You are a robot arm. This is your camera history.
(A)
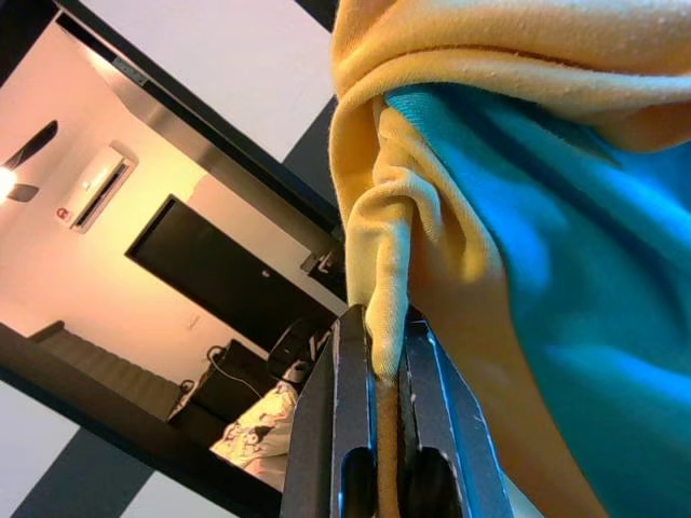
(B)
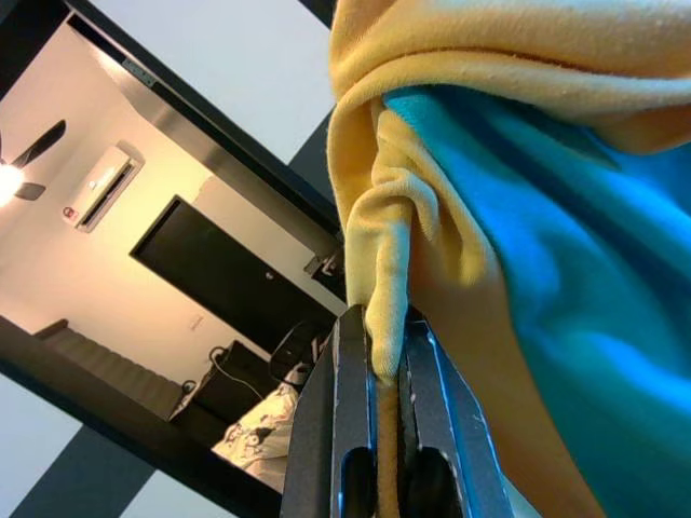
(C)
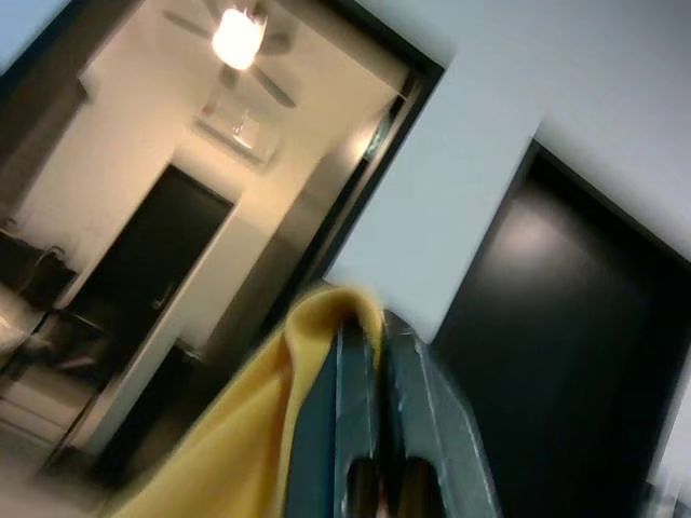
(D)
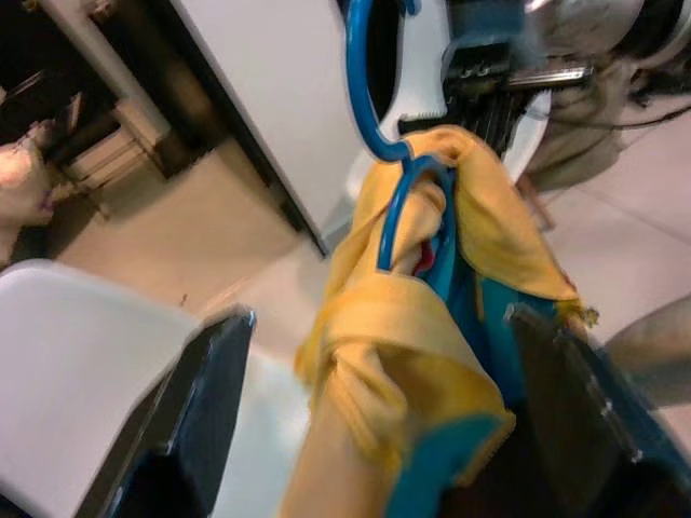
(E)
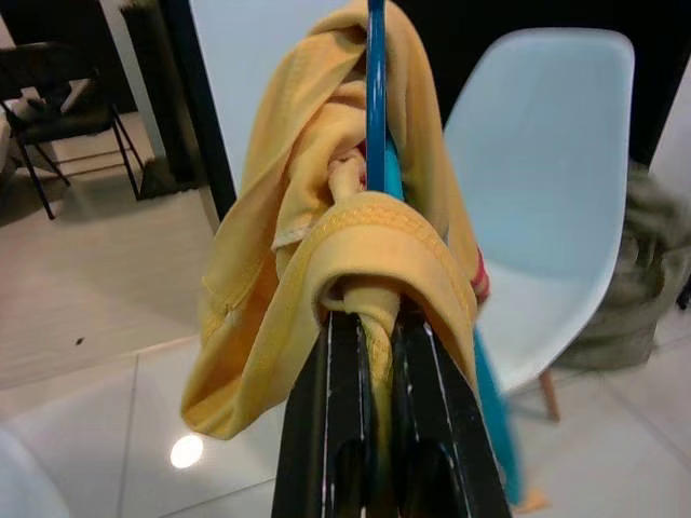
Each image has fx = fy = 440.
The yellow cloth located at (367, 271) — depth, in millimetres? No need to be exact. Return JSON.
{"estimate_mm": 81}
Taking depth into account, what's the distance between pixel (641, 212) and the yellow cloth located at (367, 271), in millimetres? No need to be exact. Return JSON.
{"estimate_mm": 1021}
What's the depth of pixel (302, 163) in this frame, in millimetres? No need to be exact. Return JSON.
{"estimate_mm": 148}
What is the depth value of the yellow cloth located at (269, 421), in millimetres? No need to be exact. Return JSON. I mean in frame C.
{"estimate_mm": 92}
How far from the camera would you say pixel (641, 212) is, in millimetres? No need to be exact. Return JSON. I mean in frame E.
{"estimate_mm": 896}
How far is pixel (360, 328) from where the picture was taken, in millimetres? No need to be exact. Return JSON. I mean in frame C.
{"estimate_mm": 89}
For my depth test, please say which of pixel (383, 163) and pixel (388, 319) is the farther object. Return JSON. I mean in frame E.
{"estimate": "pixel (383, 163)"}
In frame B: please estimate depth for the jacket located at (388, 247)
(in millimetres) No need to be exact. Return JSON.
{"estimate_mm": 87}
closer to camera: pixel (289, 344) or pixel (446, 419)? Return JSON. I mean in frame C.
{"estimate": "pixel (446, 419)"}
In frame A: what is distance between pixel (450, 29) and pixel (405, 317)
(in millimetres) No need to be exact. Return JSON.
{"estimate_mm": 53}
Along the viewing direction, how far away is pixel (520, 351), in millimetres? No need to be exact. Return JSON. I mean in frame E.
{"estimate_mm": 664}
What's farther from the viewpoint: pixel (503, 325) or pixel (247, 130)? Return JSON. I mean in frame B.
{"estimate": "pixel (247, 130)"}
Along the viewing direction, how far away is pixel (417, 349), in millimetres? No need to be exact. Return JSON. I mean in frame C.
{"estimate_mm": 83}
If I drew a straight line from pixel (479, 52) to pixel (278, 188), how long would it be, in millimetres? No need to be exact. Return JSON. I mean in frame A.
{"estimate_mm": 968}
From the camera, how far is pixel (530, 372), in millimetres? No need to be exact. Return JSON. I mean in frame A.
{"estimate_mm": 105}
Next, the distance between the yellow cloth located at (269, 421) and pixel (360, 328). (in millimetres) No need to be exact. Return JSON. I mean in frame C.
{"estimate_mm": 28}
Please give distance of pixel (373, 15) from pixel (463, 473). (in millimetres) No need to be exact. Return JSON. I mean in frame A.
{"estimate_mm": 87}
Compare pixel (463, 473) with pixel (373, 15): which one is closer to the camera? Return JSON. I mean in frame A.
{"estimate": "pixel (463, 473)"}
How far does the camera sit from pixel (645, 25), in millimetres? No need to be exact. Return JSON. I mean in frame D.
{"estimate_mm": 309}
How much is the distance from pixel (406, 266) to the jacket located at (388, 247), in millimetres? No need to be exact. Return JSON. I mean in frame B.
{"estimate_mm": 5}
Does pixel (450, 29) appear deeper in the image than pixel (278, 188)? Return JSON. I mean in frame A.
{"estimate": false}
